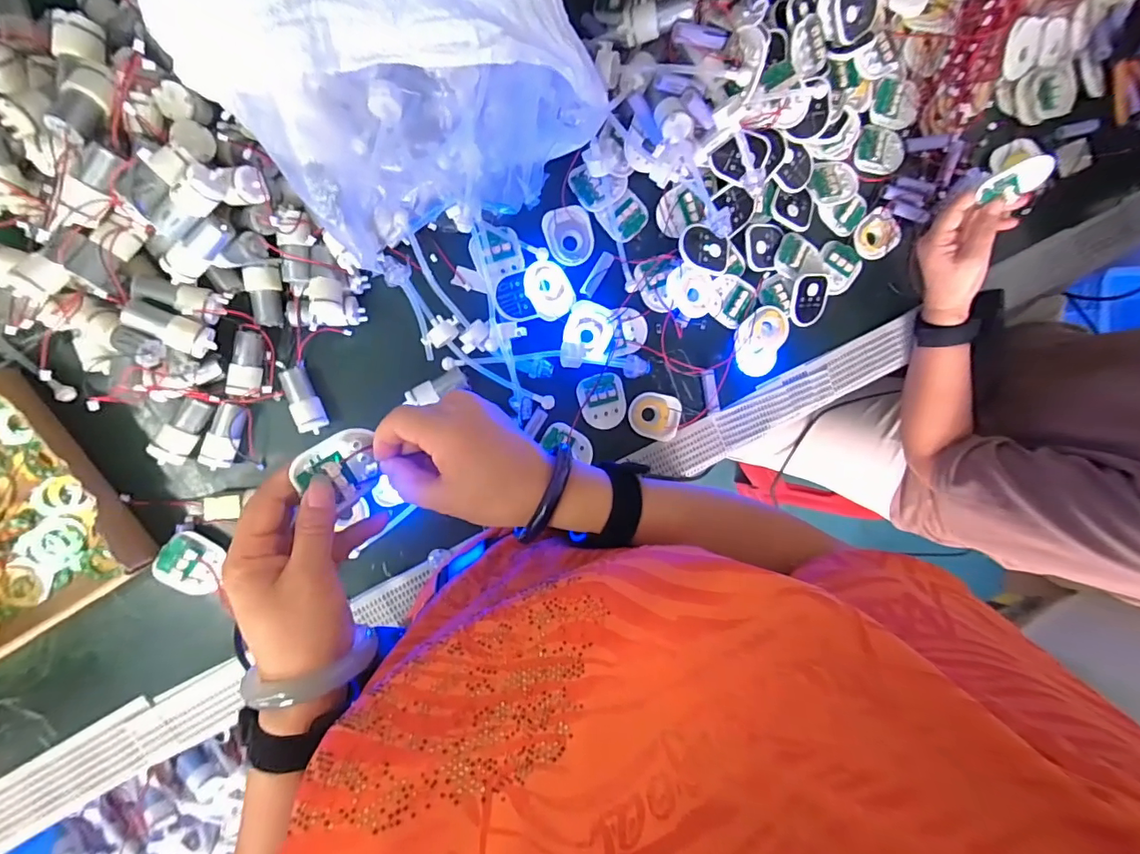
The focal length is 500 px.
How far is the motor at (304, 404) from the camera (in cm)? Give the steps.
Edges: (288, 368), (317, 434)
Actual size ~ 7.0 cm
Size in the image = sqrt((317 - 288)**2 + (434 - 368)**2) = 72 px
Distance = focal length * actual size / size in the image = 500 * 7.0 / 72 = 48.6 cm
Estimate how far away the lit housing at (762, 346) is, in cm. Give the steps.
Edges: (776, 307), (743, 373)
Actual size ~ 8.3 cm
Size in the image = sqrt((776 - 743)**2 + (373 - 307)**2) = 74 px
Distance = focal length * actual size / size in the image = 500 * 8.3 / 74 = 56.1 cm
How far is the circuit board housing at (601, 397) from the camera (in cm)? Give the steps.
Edges: (601, 373), (601, 430)
Actual size ~ 6.2 cm
Size in the image = 430 - 373 = 57 px
Distance = focal length * actual size / size in the image = 500 * 6.2 / 57 = 54.4 cm
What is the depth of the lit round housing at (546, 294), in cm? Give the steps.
Edges: (532, 263), (563, 316)
Actual size ~ 6.3 cm
Size in the image = sqrt((563 - 532)**2 + (316 - 263)**2) = 61 px
Distance = focal length * actual size / size in the image = 500 * 6.3 / 61 = 51.6 cm
